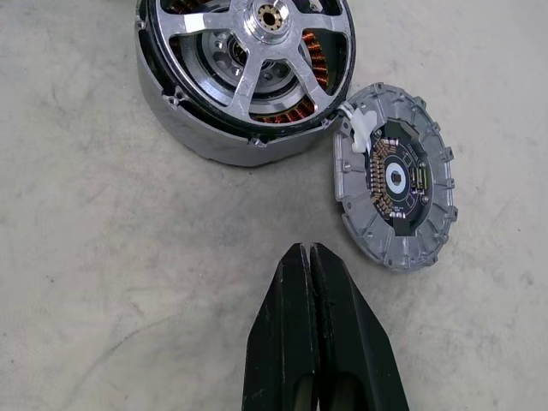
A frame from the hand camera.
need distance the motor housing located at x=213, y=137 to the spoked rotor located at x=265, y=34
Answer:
About 44mm.
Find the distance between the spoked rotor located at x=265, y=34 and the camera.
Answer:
About 125mm.
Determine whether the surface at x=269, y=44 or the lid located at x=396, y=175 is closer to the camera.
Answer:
The surface at x=269, y=44.
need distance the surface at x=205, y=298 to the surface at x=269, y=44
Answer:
About 96mm.
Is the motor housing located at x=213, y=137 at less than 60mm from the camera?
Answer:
No.
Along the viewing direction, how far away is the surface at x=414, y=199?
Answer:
About 160mm.
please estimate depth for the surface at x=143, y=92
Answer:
About 128mm.
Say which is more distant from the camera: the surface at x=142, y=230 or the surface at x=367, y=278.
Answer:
The surface at x=367, y=278.
